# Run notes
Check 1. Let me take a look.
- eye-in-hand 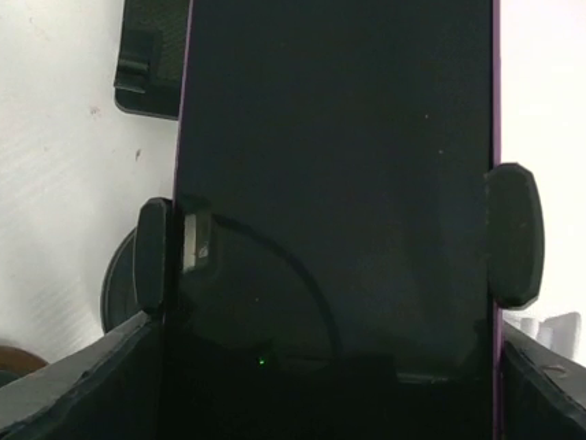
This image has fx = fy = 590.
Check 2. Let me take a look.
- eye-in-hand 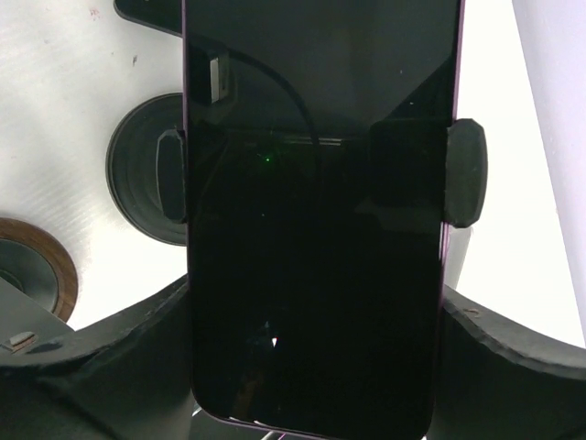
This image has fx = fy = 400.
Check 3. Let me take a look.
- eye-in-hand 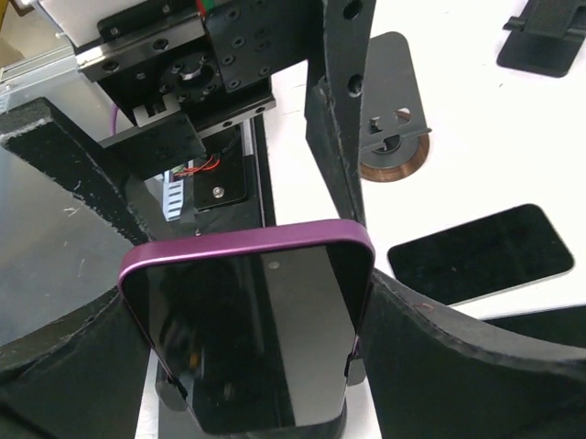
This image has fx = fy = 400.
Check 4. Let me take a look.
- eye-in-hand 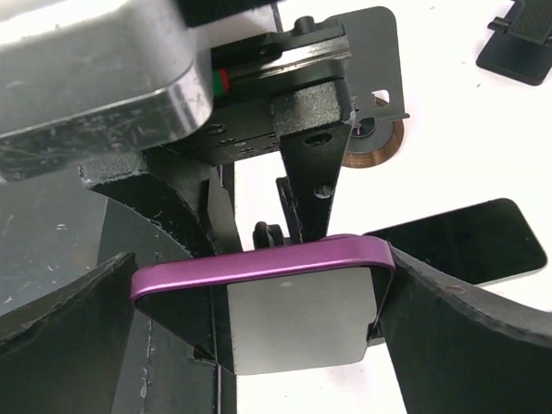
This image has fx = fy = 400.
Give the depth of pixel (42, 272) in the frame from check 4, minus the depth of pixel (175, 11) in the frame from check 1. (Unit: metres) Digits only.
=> 0.111
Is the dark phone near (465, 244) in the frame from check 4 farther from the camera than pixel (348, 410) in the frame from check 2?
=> yes
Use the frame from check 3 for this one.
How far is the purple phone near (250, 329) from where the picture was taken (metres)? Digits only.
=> 0.113
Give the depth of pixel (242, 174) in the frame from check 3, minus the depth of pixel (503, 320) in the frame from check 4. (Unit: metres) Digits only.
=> 0.417
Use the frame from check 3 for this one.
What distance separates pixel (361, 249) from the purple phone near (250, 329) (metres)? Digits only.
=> 0.041
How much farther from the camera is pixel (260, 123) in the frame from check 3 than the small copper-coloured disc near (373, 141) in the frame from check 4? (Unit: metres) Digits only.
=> 0.098
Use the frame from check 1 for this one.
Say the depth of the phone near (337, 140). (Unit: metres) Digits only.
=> 0.118
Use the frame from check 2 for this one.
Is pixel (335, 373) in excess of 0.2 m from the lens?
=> no
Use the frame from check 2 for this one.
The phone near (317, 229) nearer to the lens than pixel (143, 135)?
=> yes
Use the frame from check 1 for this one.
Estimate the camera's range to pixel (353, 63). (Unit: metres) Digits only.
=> 0.119
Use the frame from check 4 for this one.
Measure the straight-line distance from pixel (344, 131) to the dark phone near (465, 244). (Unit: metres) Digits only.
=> 0.291
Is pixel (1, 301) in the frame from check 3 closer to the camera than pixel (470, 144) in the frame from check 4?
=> no
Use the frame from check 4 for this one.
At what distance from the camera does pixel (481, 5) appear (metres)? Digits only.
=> 0.500
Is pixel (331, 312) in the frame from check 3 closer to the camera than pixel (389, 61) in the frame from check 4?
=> yes
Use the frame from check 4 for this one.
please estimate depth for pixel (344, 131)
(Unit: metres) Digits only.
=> 0.120
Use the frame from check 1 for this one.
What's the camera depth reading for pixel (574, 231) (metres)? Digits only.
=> 0.465
